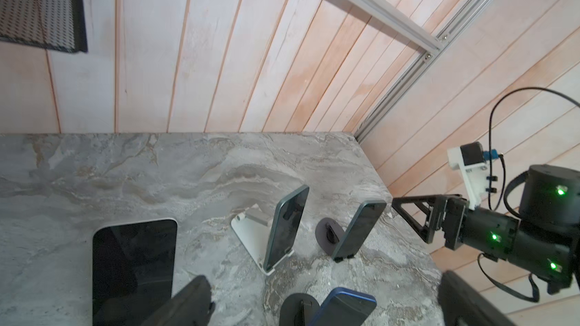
Question: Please give the three-axis offset from the jaws to the blue phone seen at [347, 306]. A rough figure will do.
Answer: Right by 1 inch / down by 9 inches / forward by 5 inches.

Question: The white stand seen at [251, 223] within 7 inches of the fingers' ends? (Y/N)
Answer: N.

